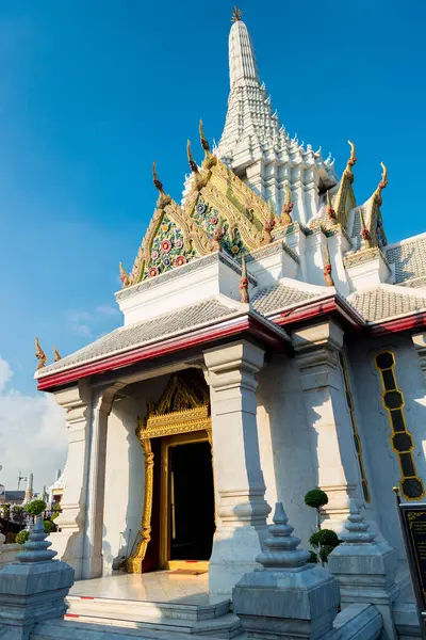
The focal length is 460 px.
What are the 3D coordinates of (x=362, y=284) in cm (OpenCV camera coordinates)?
(333, -79, 1032)

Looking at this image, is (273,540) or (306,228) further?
(306,228)

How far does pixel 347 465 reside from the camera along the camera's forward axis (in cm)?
675

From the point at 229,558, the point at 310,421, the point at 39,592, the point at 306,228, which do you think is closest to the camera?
the point at 39,592

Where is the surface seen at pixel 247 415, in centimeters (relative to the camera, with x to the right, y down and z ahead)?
(48, 134, 650)

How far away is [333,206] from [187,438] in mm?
7783

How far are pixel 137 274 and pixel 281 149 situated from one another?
9607 mm

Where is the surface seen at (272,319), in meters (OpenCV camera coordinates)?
(0.96, -0.01, 7.55)

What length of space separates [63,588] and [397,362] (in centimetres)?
620

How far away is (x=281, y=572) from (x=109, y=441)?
7048 millimetres

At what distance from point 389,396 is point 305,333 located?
193 cm

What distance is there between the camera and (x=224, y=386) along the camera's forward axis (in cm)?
667

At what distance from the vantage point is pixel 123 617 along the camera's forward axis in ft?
17.7

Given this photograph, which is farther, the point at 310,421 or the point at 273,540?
the point at 310,421

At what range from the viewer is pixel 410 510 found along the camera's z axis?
343 centimetres

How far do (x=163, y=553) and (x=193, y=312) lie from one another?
4395 mm

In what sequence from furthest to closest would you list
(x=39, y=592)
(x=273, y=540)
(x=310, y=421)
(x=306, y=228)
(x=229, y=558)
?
(x=306, y=228), (x=310, y=421), (x=229, y=558), (x=39, y=592), (x=273, y=540)

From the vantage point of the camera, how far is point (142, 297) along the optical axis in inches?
420

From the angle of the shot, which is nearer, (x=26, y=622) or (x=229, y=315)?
(x=26, y=622)

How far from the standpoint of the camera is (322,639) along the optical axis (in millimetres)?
2791

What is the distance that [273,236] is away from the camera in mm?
11125

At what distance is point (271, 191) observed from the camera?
1683cm

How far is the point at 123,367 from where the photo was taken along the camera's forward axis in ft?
25.8
